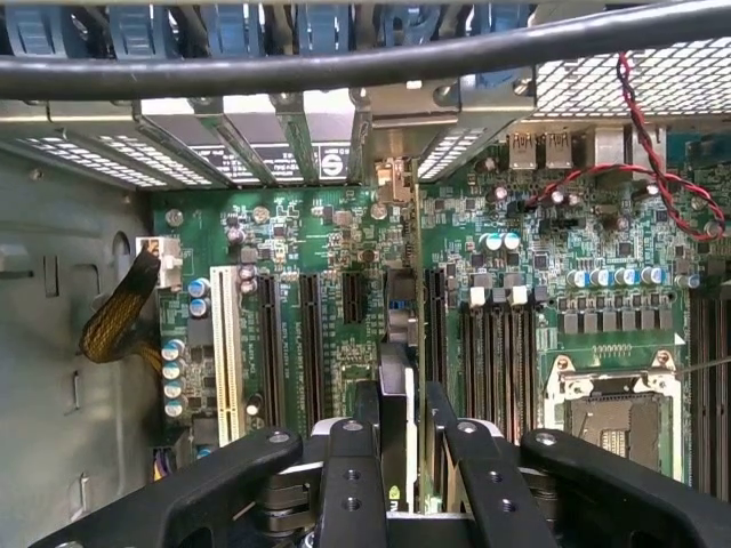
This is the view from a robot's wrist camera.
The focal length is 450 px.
measured depth of the CPU socket at pixel 611,417:
9 in.
nearer to lens (pixel 391,102 / pixel 506,166):
Pixel 391,102.
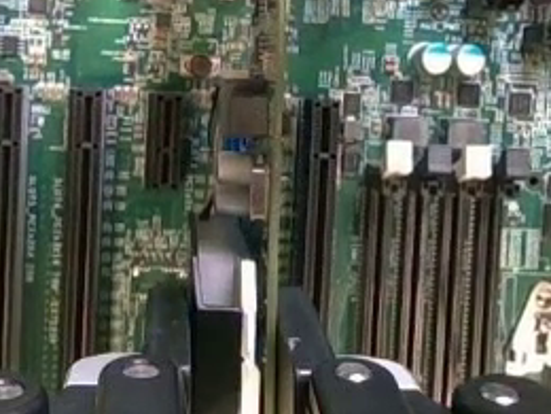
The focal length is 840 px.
measured depth of pixel 354,15:
9 in.
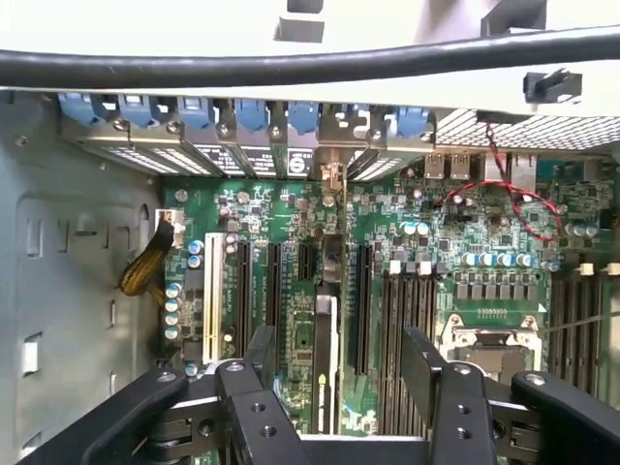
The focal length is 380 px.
measured depth of the gpu at pixel 325,328:
7 in.
